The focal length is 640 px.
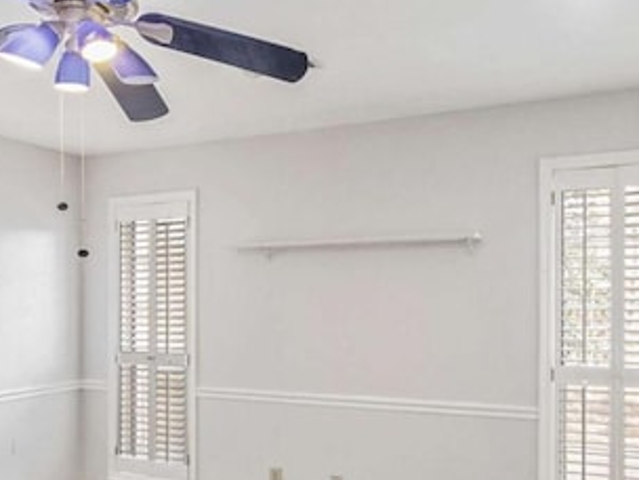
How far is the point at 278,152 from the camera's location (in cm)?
422

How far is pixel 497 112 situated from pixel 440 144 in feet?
1.13

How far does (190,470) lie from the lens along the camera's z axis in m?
4.23

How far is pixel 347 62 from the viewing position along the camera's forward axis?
302 cm

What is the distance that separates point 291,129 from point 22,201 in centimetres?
190

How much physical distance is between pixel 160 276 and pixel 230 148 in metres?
1.01

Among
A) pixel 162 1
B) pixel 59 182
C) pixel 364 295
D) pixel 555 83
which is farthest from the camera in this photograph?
pixel 59 182

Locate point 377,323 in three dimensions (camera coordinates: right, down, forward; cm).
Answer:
(35, 51, 381)

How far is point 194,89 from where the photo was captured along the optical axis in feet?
11.2

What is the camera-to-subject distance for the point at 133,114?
2.61m

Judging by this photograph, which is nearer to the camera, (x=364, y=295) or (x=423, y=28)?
(x=423, y=28)

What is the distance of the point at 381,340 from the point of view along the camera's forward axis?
149 inches

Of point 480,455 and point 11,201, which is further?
point 11,201

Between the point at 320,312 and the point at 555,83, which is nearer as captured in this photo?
the point at 555,83

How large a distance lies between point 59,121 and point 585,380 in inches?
131

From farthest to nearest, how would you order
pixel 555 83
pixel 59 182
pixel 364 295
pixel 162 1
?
pixel 59 182 → pixel 364 295 → pixel 555 83 → pixel 162 1

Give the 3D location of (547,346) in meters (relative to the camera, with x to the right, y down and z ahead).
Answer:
(1.21, 0.57, 3.36)

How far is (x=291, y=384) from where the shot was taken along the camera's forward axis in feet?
13.2

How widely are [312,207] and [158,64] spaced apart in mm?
1368

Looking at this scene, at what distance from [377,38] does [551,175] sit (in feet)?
4.29

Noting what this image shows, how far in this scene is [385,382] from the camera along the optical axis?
375 centimetres

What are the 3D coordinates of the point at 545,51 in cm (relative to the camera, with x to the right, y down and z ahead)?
(97, -79, 288)

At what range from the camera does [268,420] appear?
4055mm
